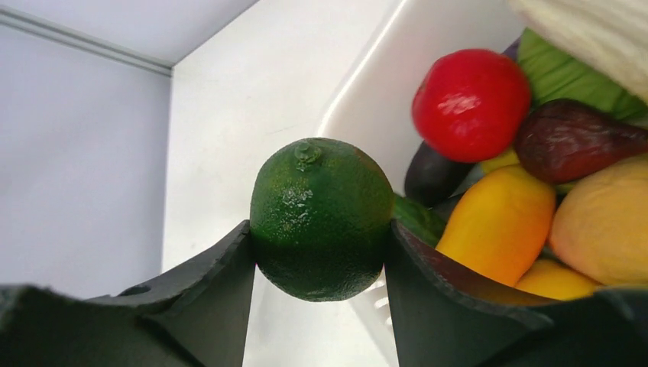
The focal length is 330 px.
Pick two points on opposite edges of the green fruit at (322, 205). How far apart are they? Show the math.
Actual span: about 6.3 cm
Opposite edges: (302, 299), (337, 140)
Span in pixels = sqrt((337 - 302)^2 + (299 - 140)^2) = 163 px
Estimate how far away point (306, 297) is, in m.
0.129
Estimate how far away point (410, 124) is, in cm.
27.3
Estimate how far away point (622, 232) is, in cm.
15.6
